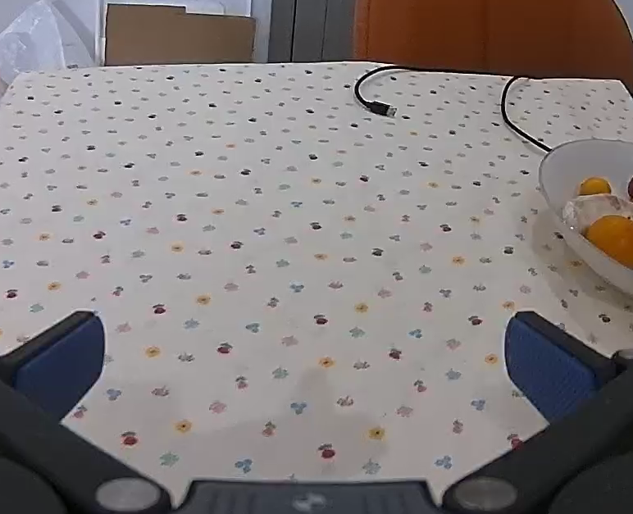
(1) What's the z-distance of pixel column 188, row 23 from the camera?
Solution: Approximately 162.4 centimeters
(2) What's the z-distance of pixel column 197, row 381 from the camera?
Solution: Approximately 29.1 centimeters
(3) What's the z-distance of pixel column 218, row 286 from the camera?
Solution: Approximately 34.7 centimeters
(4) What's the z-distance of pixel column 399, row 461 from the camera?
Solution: Approximately 26.3 centimeters
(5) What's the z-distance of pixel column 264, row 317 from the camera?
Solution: Approximately 33.0 centimeters
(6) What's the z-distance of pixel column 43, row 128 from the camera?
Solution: Approximately 47.3 centimeters
